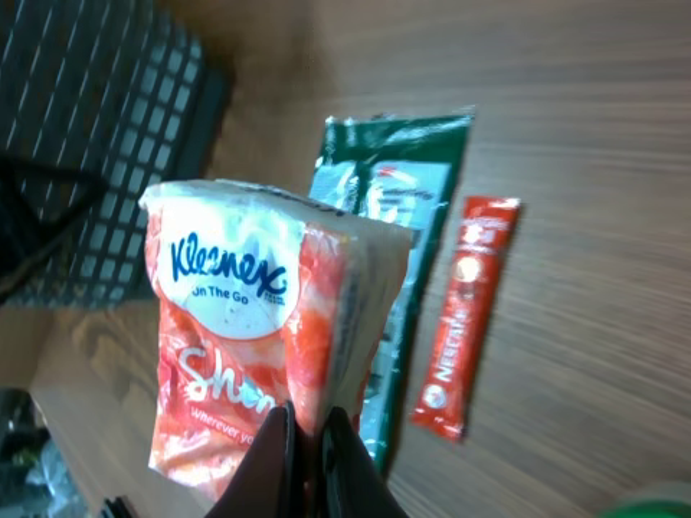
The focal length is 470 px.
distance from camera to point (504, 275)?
Depth: 0.303 m.
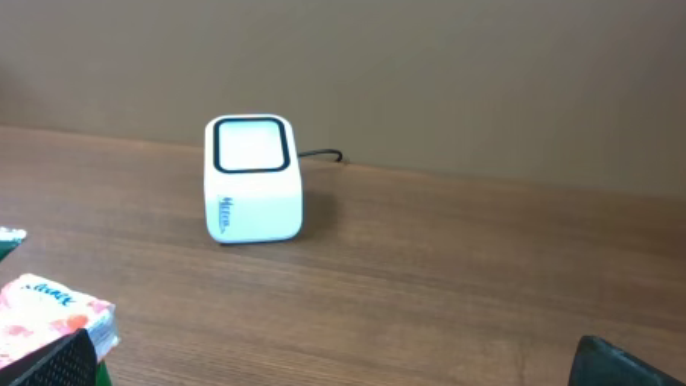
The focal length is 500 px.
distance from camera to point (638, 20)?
Depth: 0.517 m.
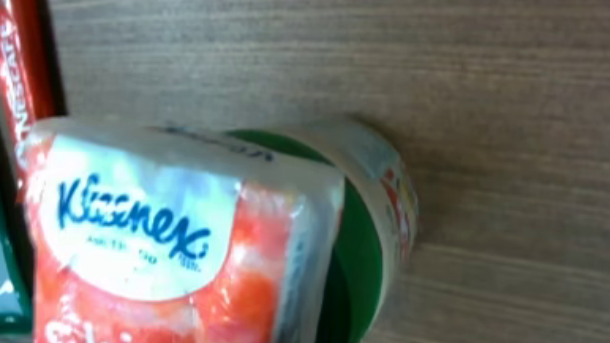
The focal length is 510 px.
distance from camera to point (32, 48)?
Depth: 0.213 m.
